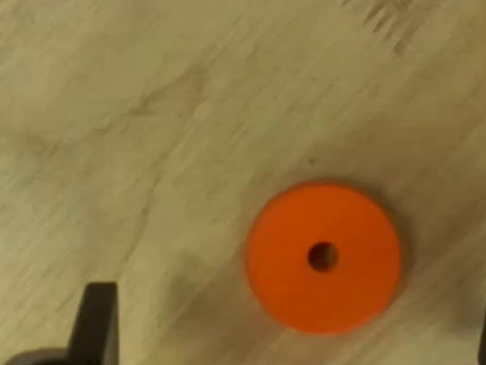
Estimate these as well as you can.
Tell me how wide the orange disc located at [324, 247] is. 3.6 cm or so.
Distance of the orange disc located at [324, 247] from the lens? It's about 16.6 cm away.
